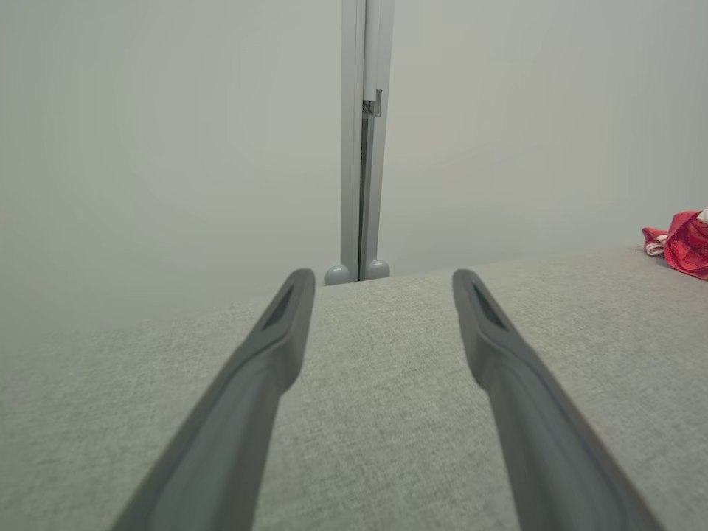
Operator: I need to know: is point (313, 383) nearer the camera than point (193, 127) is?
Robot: Yep.
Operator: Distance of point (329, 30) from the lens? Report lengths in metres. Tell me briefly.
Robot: From where the picture was taken, point (329, 30) is about 0.442 m away.
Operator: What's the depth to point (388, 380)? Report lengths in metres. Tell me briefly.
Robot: The distance from the camera to point (388, 380) is 0.184 m.
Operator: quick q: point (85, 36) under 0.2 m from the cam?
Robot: Nope.
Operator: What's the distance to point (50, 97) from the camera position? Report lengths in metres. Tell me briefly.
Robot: Point (50, 97) sits 0.408 m from the camera.
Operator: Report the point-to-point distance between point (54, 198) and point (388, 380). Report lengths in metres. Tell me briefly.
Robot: Taking depth into account, point (54, 198) and point (388, 380) are 0.475 m apart.
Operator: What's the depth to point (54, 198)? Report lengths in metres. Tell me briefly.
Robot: Point (54, 198) sits 0.451 m from the camera.
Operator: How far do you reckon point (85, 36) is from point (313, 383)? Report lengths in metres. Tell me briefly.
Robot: Measured in 3D, the distance from point (85, 36) to point (313, 383) is 0.449 m.
